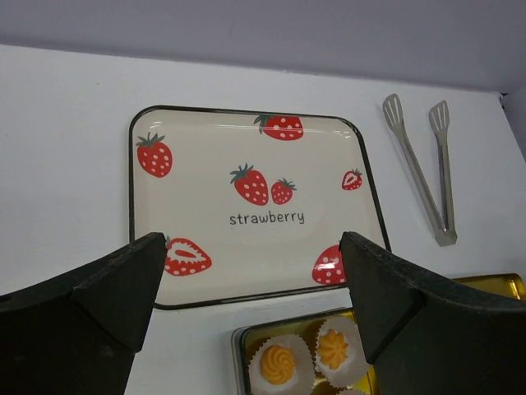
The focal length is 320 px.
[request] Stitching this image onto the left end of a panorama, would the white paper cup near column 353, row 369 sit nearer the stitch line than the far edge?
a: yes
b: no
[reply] a
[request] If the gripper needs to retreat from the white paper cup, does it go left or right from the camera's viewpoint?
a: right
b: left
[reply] b
